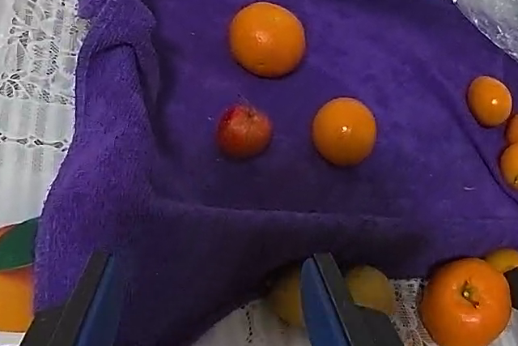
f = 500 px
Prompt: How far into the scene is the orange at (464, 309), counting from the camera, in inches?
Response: 7.2 inches.

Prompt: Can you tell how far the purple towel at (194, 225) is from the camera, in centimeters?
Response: 15.1 centimeters.

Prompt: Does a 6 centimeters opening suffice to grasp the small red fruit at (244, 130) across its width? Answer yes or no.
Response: Yes.

